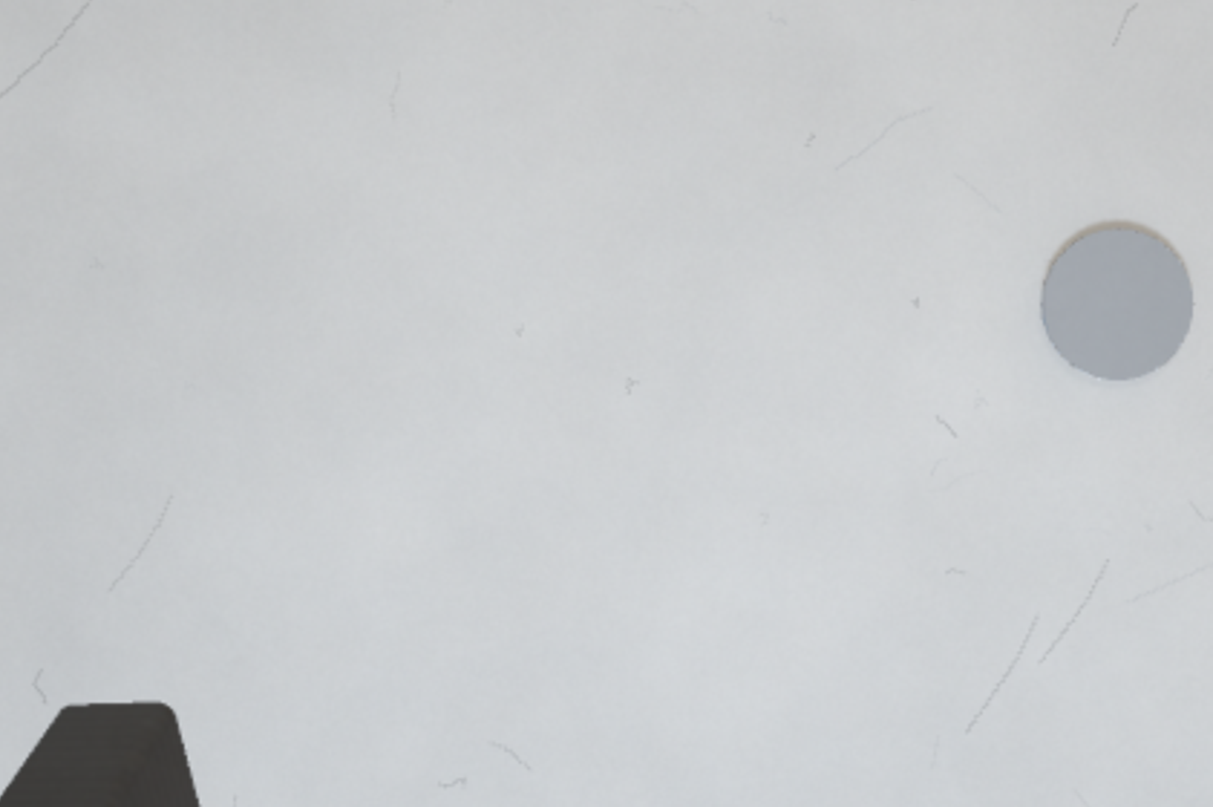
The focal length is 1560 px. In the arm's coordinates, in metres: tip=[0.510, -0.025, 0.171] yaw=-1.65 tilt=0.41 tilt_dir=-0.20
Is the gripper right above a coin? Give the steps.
Coin: pixel (1116, 304)
Where the gripper would land: (742, 493)
Gap right in the picture ≈ 0.064 m
Gap up in the picture ≈ 0.030 m
Picture right, in the arm's axes = (cos(yaw), sin(yaw)) = (cos(-1.65), sin(-1.65)) = (-0.079, -0.997)
Picture up, in the arm's axes = (-sin(yaw), cos(yaw)) = (0.997, -0.079)
Move = gap right · picture right + gap up · picture up = 0.064 · (-0.079, -0.997) + 0.030 · (0.997, -0.079) = (0.025, -0.066) m
Target = tip + move = (0.510, -0.025) + (0.025, -0.066) = (0.535, -0.091) m
Distance to move = √(0.025² + (-0.066)²) = 0.071 m
Lined up (within 0.02 m)? 0.071 ≥ 0.02, so no
